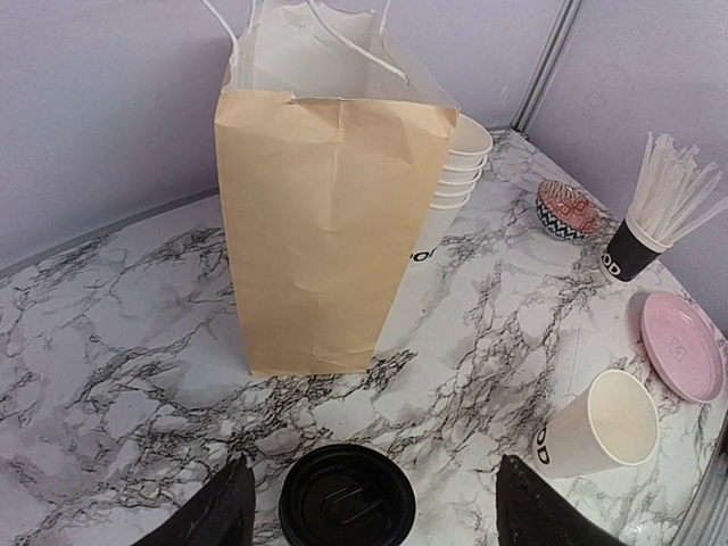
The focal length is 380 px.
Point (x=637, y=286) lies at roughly 536mm from the camera.
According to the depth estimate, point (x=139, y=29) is 291mm from the camera.
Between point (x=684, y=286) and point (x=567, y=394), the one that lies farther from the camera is point (x=684, y=286).
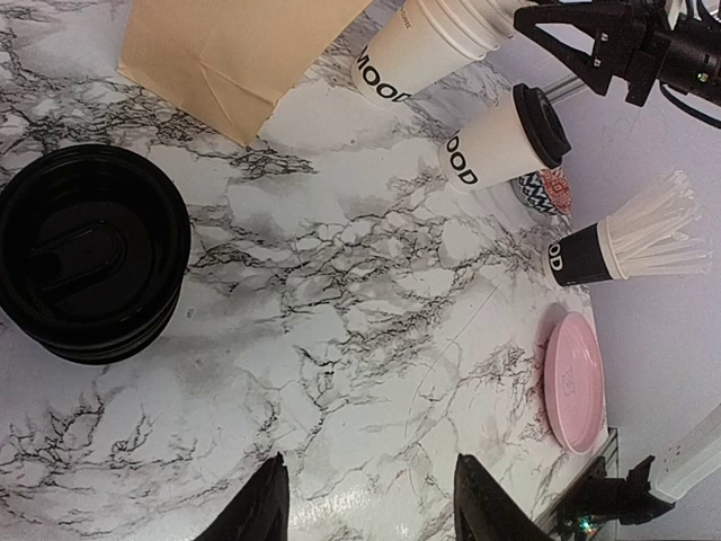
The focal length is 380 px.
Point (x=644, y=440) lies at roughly 566mm from the camera.
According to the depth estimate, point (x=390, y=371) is 282mm from the camera.
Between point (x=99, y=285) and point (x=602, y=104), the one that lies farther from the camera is point (x=602, y=104).
